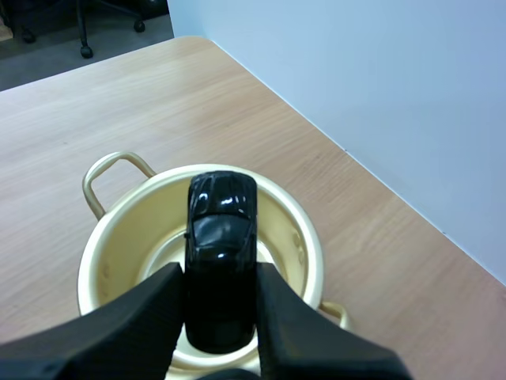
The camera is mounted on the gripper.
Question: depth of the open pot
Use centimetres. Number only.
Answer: 22.7

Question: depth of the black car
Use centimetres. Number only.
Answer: 11.6

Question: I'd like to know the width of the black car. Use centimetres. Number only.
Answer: 2.6

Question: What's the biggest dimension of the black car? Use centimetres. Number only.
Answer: 7.0

